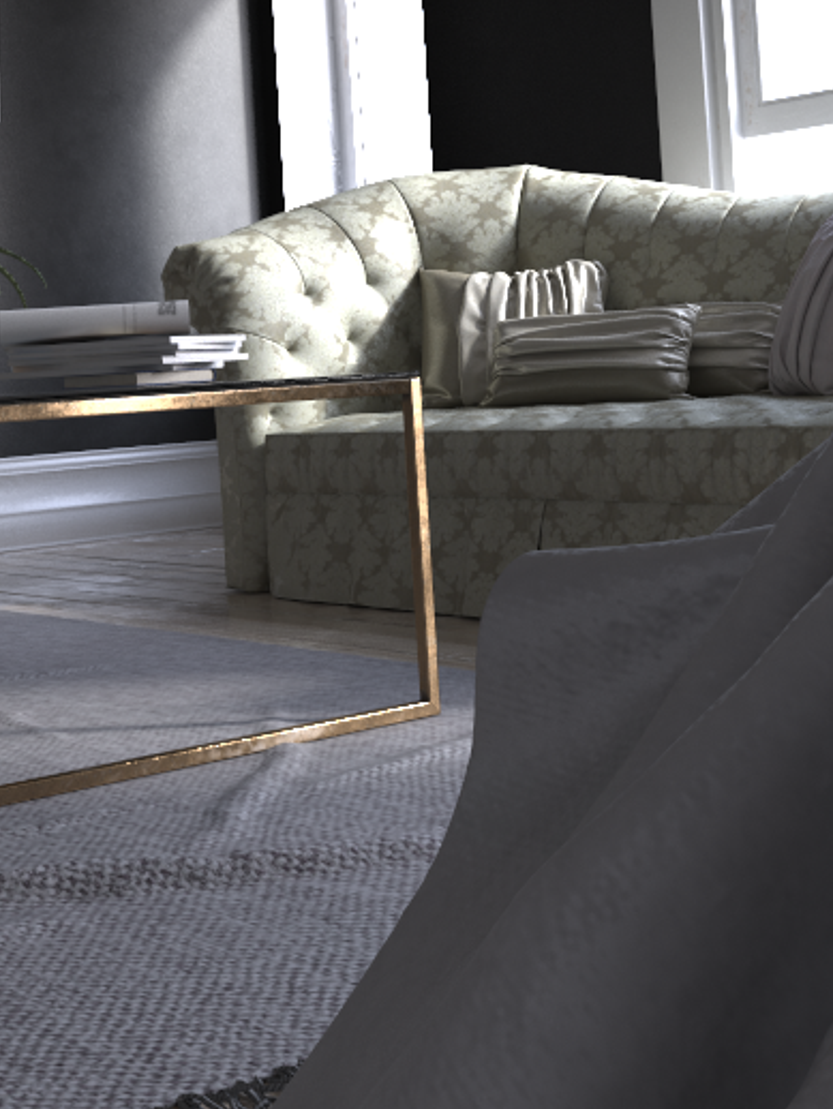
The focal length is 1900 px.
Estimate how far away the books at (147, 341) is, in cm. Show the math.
Opposite edges: (23, 343), (244, 341)
Real span ≈ 37.9 cm
Span in the image = sqrt((244 - 23)^2 + (343 - 341)^2) = 221 px
Distance = focal length * real span / span in the image = 1900 * 37.9 / 221 = 325.8 cm
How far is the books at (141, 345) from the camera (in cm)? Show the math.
Opposite edges: (11, 350), (243, 345)
Real span ≈ 39.8 cm
Span in the image = sqrt((243 - 11)^2 + (350 - 345)^2) = 232 px
Distance = focal length * real span / span in the image = 1900 * 39.8 / 232 = 325.9 cm
